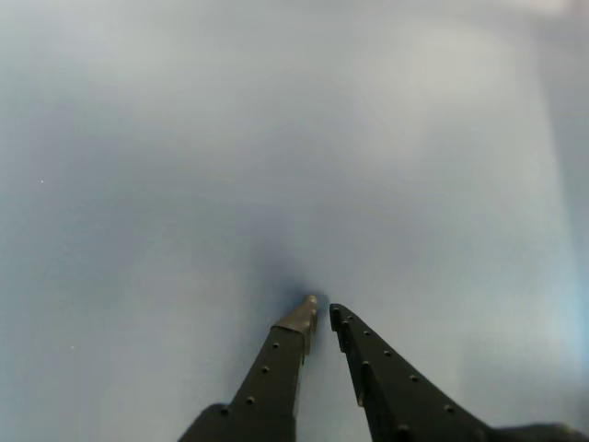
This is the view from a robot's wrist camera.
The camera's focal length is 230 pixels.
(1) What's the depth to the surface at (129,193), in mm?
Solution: I'd estimate 134 mm.
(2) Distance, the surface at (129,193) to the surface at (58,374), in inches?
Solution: They're about 4.2 in apart.
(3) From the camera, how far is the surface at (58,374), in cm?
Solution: Roughly 12.3 cm.
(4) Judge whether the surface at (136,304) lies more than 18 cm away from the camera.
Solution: No.
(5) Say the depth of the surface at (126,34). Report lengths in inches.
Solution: Approximately 5.7 in.
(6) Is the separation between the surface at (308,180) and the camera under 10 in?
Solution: Yes.
